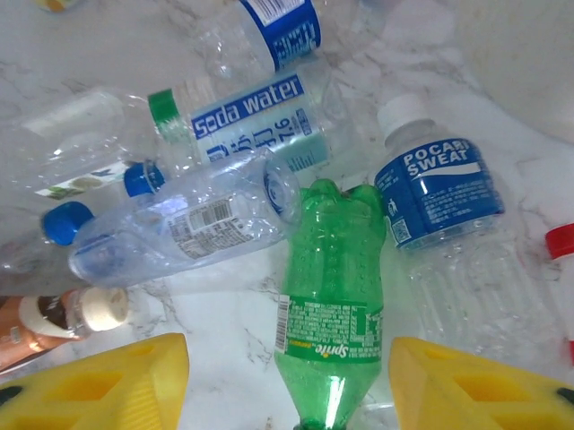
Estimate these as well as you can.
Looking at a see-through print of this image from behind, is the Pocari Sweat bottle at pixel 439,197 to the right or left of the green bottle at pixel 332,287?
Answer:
left
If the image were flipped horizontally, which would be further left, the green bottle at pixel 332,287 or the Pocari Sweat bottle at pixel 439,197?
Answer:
the Pocari Sweat bottle
